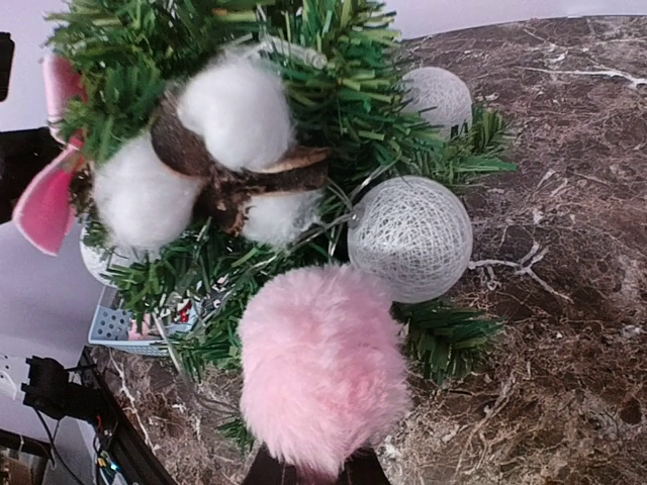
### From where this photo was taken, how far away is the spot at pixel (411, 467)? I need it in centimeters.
20.8 cm

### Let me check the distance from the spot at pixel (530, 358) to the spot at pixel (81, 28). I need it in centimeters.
30.2 cm

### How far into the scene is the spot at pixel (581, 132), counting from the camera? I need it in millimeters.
244 mm

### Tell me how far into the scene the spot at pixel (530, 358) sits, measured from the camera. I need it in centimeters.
20.0 cm

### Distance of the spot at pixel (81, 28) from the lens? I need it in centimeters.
8.6 cm

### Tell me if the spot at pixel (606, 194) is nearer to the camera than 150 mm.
nope

